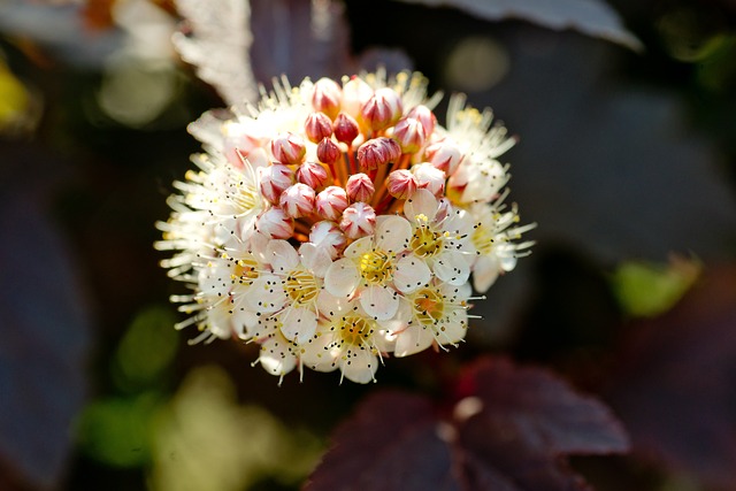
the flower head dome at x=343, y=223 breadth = 4.0 centimetres
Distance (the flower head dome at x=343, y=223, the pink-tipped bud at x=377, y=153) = 1.0 centimetres
